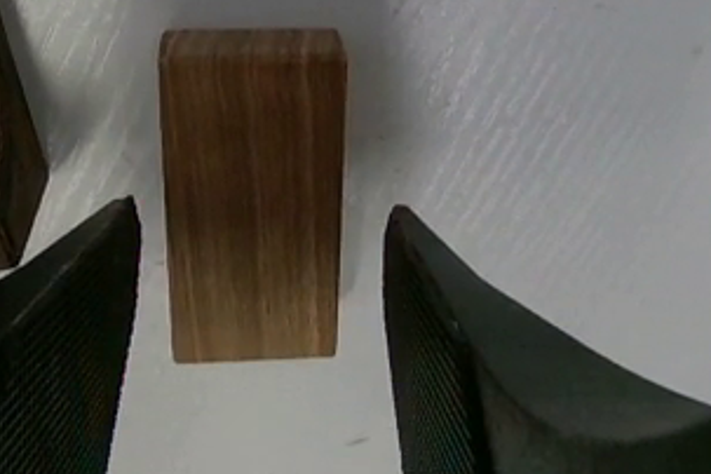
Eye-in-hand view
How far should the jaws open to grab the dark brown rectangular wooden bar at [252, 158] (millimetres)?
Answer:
Just about 28 mm.
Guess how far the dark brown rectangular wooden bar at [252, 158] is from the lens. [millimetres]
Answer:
142 mm, roughly.
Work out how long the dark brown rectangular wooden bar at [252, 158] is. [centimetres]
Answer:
Maybe 5.5 cm.
